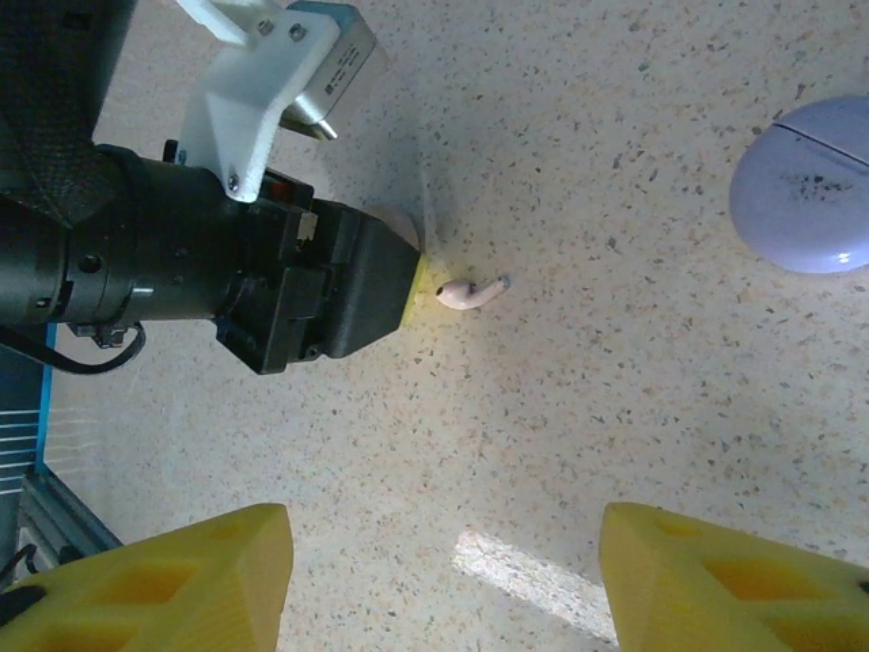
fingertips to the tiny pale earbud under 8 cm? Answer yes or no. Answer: No
